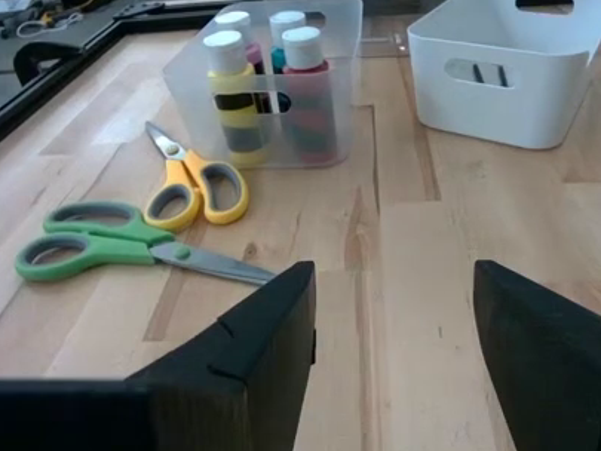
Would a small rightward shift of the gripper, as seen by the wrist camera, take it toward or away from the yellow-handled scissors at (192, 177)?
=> away from
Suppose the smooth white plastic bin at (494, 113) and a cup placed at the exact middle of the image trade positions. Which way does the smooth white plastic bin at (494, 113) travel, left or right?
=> left
